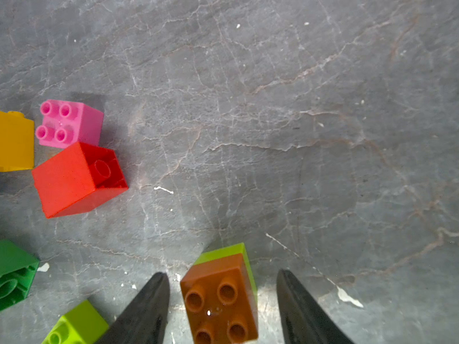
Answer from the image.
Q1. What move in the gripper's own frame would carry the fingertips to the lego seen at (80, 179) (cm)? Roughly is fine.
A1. I'd say 9 cm left, 3 cm up and 4 cm forward.

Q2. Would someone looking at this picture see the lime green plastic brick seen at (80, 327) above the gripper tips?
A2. No.

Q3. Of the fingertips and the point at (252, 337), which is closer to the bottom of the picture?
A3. The point at (252, 337) is nearer the bottom of the picture than the fingertips.

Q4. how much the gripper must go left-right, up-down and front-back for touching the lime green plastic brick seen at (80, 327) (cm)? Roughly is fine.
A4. 10 cm left, 6 cm down and 1 cm forward, relative to the hand.

